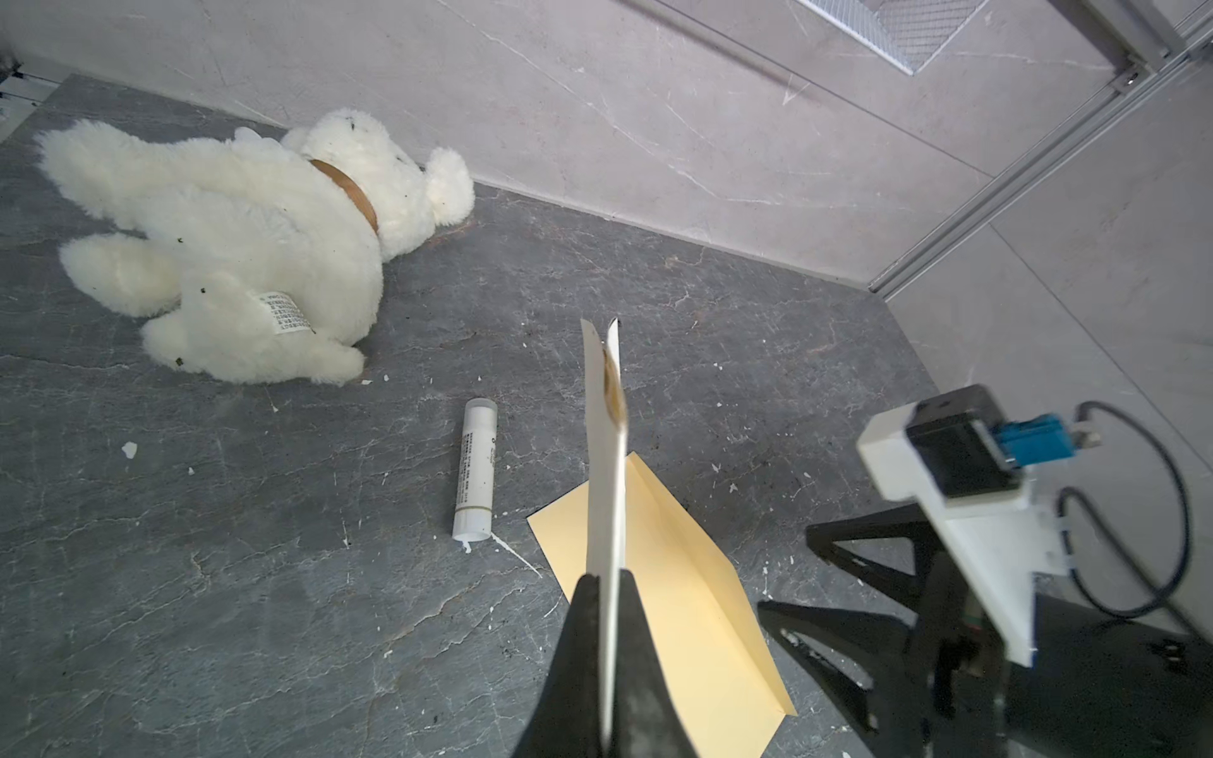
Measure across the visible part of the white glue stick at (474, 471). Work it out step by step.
Physical span: about 10.0 cm
Edge pixels: (471, 541), (478, 398)
Span in the image = sqrt((478 - 471)^2 + (541 - 398)^2) = 143 px
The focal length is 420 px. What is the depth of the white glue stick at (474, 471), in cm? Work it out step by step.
Depth = focal length * physical span / span in the image = 420 * 10.0 / 143 = 29.4 cm
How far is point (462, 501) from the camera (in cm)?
29.5
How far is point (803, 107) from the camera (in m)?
0.536
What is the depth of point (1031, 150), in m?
0.648
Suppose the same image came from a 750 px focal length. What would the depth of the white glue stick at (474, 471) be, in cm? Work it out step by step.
Depth = focal length * physical span / span in the image = 750 * 10.0 / 143 = 52.4 cm
